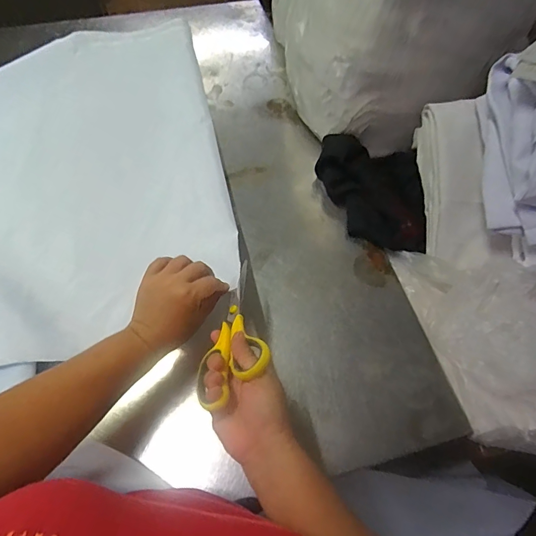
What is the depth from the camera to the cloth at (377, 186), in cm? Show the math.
Edges: (351, 134), (351, 237)
Physical size across the line of sight ≈ 17.4 cm
Size in the image = 237 - 134 = 103 px
Focal length ≈ 380 px
Distance = focal length × physical size / size in the image = 380 × 17.4 / 103 = 64.2 cm
